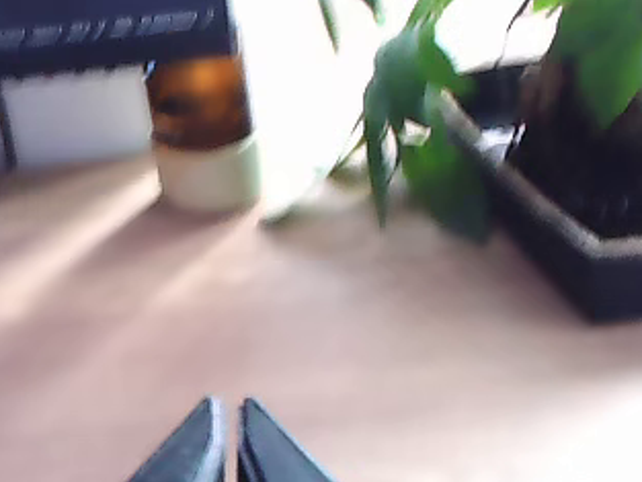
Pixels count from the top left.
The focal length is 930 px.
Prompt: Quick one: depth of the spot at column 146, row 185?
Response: 554 millimeters

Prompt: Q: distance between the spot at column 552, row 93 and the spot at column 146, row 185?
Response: 242 millimeters

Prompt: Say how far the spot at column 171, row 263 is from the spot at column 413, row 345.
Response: 141 millimeters

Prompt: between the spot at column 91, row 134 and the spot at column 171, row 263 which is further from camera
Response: the spot at column 91, row 134

